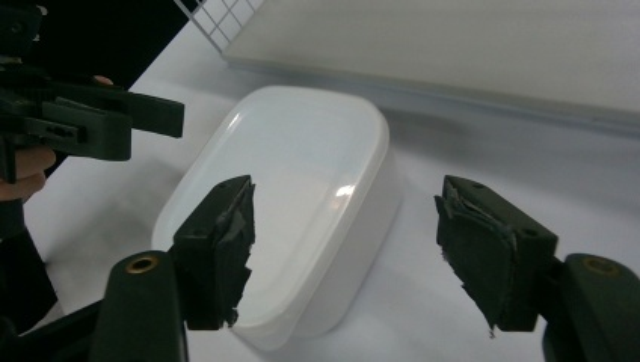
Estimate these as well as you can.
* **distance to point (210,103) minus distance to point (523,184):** 179 millimeters.
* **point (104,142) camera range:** 176 millimeters.
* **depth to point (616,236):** 148 millimeters.
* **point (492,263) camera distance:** 76 millimeters.
